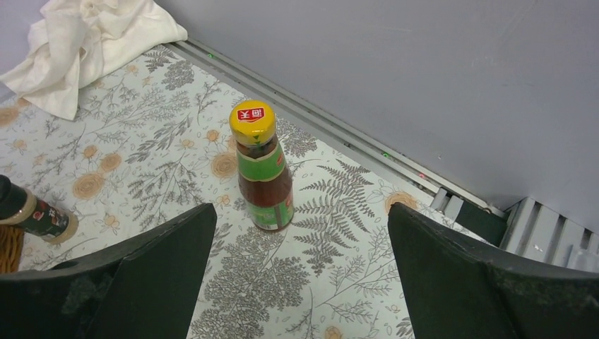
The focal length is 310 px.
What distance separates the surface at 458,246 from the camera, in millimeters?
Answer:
That's 89mm.
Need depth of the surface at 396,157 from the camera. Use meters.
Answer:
Estimated at 0.476m.
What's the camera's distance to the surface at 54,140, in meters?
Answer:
It's roughly 0.437m from the lens.
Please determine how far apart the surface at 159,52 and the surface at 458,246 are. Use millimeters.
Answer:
578mm
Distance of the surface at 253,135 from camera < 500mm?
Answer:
yes
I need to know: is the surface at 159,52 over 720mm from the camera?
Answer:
no
